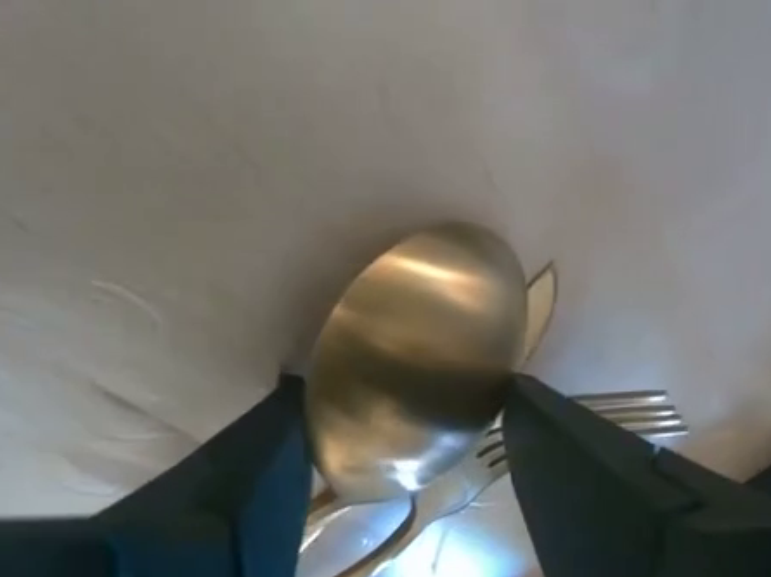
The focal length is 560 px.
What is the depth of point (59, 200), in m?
0.078
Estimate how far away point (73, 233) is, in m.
0.081
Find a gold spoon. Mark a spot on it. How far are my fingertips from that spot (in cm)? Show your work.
Where the fingertips would meet: pixel (398, 407), depth ≈ 10.9 cm
Gold spoon: pixel (414, 347), depth ≈ 9.4 cm
Forward = object depth - fingertip depth = 9.4 - 10.9 = -1.5 cm
Right of the fingertips ≈ 0.1 cm
Down from the fingertips ≈ -1.3 cm
Distance = √(forward² + right² + down²) = √((-1.5)² + 0.1² + (-1.3)²) = 2.0 cm
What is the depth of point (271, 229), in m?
0.088
